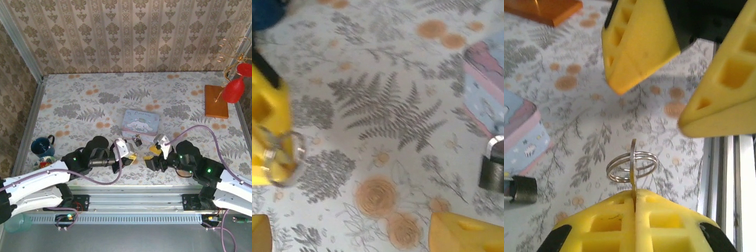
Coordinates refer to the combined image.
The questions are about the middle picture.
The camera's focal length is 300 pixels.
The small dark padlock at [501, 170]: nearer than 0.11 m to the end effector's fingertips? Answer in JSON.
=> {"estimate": false}
